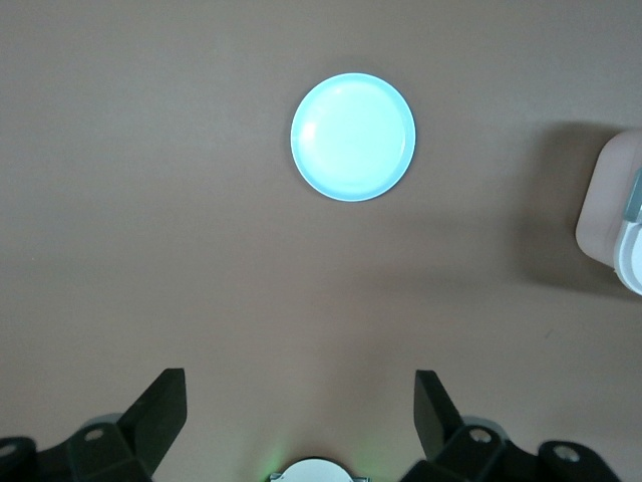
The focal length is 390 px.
Seen from the camera, the light blue plate at pixel (352, 138) lies at a depth of 59.0 centimetres.
Seen from the camera, the surface at (574, 234) lies at a depth of 61.3 centimetres.
Seen from the camera, the surface at (322, 295) lies at a depth of 65.1 centimetres.
Seen from the camera, the surface at (200, 28) lies at a depth of 57.2 centimetres.
